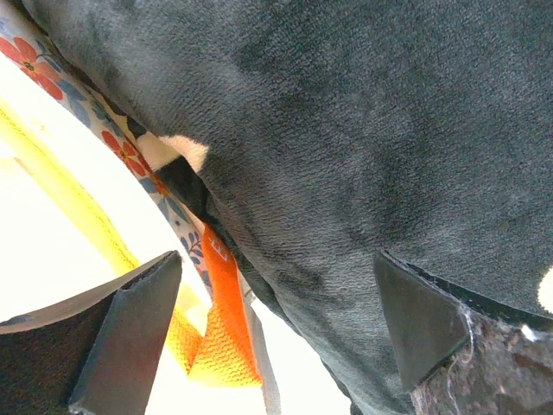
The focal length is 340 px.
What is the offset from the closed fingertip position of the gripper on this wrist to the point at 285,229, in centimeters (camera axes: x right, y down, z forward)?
(0.4, -0.9, 3.0)

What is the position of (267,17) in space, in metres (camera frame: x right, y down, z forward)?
(-0.005, -0.073, 0.126)

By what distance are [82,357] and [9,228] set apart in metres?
0.294

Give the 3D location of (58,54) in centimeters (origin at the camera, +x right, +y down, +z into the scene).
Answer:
(-16.6, -11.8, 25.1)

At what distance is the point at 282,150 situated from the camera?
0.499 feet

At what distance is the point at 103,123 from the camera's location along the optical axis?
24.6 centimetres

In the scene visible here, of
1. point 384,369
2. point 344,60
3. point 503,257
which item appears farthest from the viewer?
point 384,369

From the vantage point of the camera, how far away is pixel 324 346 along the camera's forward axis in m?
0.244

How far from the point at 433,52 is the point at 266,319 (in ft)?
1.106

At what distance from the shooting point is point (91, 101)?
0.246 metres

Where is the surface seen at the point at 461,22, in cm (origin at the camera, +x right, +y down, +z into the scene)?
(6.4, -6.7, 11.8)

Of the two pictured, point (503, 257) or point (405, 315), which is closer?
point (405, 315)

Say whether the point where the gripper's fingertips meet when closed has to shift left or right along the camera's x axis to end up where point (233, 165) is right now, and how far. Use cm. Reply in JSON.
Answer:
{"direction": "left", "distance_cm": 2.3}

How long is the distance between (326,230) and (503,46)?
0.100 meters

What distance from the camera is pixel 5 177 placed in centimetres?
29.2

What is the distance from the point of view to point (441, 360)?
0.261 ft

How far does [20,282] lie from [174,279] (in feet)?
0.870

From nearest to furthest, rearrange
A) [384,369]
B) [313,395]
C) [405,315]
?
[405,315] < [384,369] < [313,395]

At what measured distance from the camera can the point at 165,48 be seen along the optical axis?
14.6cm

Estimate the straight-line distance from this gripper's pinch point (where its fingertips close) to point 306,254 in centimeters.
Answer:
3.6

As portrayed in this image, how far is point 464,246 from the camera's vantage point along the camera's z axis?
0.485 ft

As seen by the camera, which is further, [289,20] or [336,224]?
[336,224]

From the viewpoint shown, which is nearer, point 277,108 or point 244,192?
point 277,108

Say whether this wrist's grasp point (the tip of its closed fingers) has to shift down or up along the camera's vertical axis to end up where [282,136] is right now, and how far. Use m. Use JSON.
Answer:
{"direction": "up", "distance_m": 0.051}

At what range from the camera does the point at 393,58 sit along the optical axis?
0.124 meters

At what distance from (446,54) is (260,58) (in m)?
0.069

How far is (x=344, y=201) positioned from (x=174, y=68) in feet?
0.316
